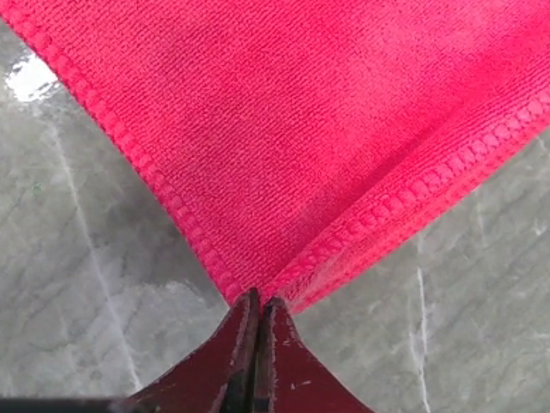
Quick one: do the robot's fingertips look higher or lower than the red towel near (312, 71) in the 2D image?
lower
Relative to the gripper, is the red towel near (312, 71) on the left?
nope
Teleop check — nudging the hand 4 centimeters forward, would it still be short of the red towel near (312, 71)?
yep
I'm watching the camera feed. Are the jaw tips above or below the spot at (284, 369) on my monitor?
above
